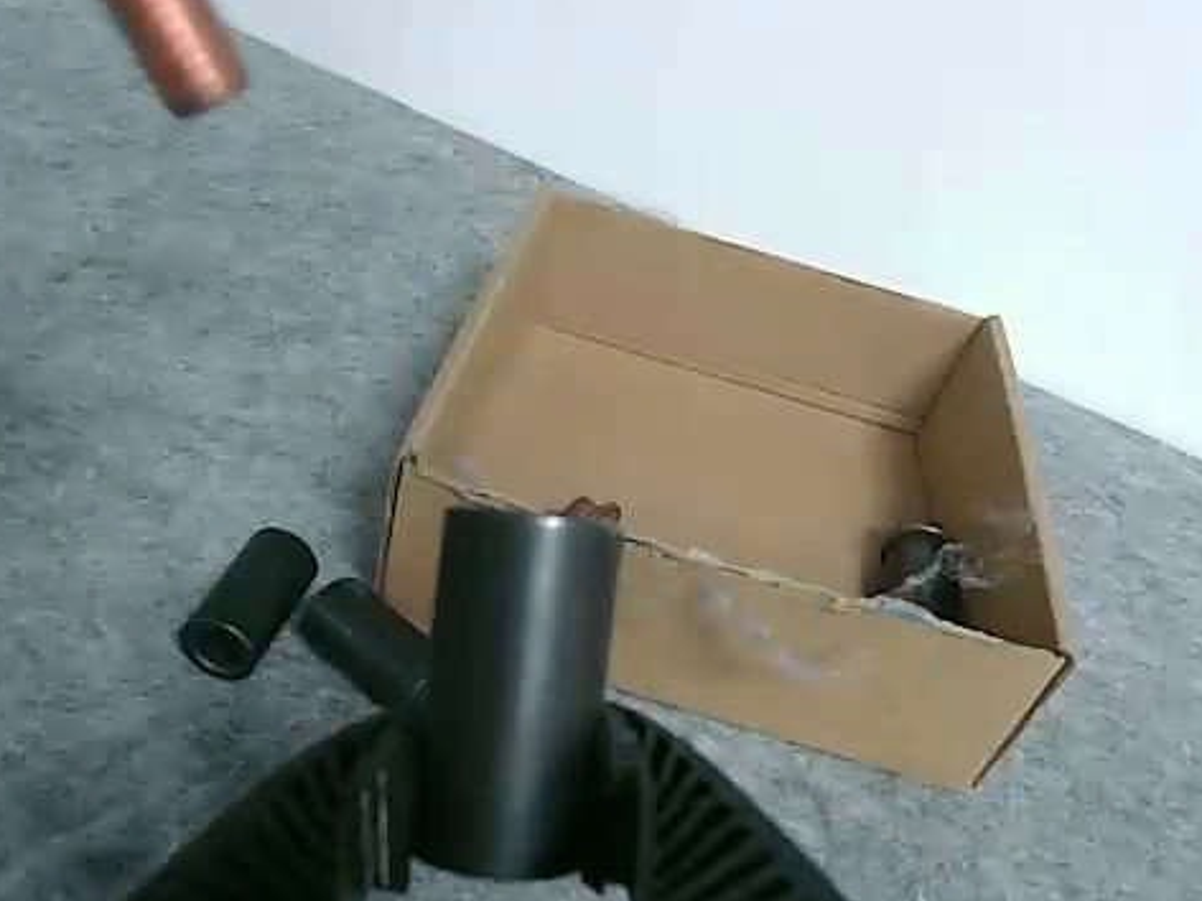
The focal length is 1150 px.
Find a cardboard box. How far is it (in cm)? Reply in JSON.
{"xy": [770, 408], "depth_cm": 38.4}
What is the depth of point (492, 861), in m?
0.117
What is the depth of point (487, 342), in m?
0.309
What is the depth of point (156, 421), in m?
0.314
